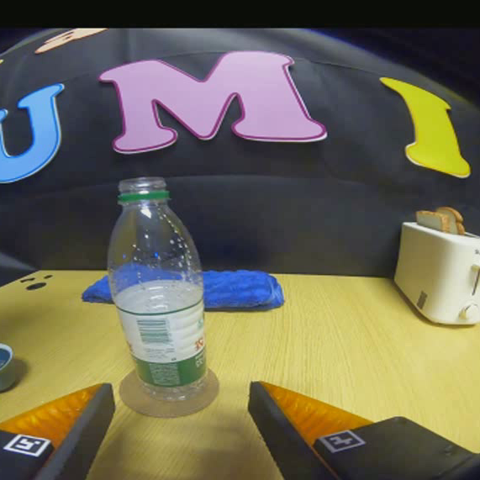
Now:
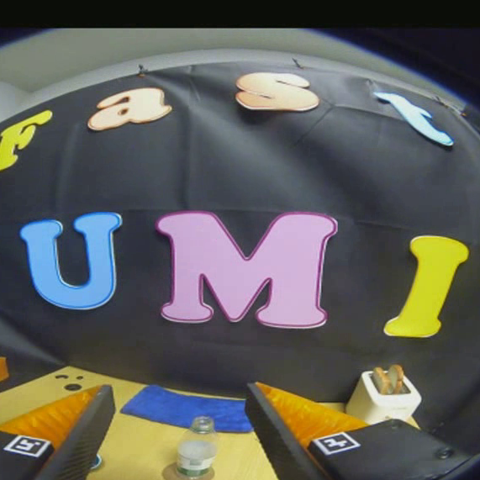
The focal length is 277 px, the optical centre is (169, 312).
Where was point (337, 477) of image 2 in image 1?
on the gripper
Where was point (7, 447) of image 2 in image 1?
on the gripper
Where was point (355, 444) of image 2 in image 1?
on the gripper
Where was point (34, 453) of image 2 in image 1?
on the gripper
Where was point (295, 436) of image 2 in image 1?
on the gripper
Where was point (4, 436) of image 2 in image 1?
on the gripper
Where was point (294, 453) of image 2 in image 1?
on the gripper
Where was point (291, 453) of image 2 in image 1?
on the gripper
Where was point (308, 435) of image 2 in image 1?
on the gripper
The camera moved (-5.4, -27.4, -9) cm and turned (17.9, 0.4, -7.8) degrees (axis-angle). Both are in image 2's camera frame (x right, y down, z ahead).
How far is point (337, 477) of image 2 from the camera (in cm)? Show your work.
Match in image 1: it moves with the camera, so can't triangulate
Depth by eye ≈ 5.6 cm
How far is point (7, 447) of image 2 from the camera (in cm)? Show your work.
Match in image 1: it moves with the camera, so can't triangulate
Depth by eye ≈ 7.0 cm
